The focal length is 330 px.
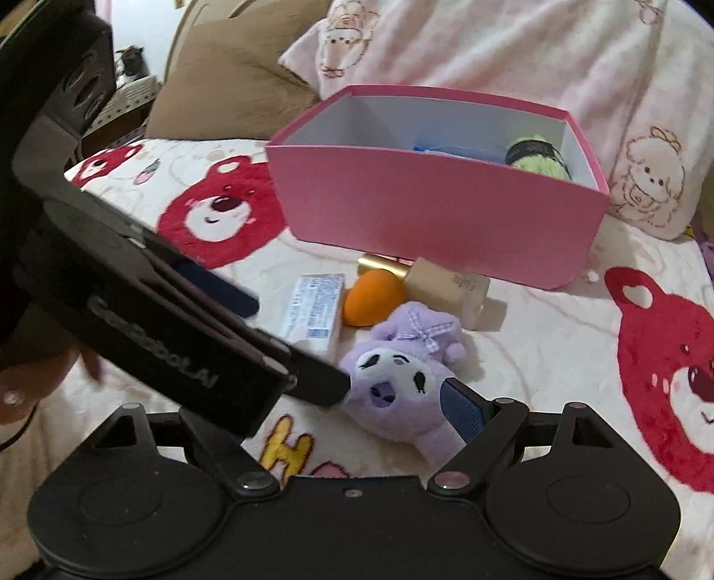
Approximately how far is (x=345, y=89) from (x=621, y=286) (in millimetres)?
390

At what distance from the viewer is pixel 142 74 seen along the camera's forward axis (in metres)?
1.031

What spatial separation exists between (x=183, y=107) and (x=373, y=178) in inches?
25.01

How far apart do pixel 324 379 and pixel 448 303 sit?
0.473 ft

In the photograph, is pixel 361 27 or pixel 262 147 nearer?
pixel 361 27

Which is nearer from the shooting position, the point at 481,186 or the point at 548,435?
the point at 548,435

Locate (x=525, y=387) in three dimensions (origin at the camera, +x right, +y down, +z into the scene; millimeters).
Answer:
(121, 54, 208)

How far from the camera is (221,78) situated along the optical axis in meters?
0.521

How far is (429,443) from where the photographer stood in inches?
6.70

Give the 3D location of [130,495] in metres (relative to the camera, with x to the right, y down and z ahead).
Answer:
(-0.041, 0.034, 0.044)

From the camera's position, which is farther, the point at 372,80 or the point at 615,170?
the point at 372,80

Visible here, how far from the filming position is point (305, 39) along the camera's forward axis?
411 mm

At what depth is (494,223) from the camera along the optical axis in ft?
0.775

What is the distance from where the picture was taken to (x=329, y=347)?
8.99 inches

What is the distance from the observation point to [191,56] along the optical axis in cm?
56.8

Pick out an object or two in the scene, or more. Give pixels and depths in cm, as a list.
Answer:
- brown cushion [232, 75]: 50.5 cm
- cream fleece blanket [535, 338]: 23.3 cm
- pale pink pillow [512, 48]: 28.8 cm

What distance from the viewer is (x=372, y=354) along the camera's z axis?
0.660 ft

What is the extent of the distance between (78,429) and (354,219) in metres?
0.311
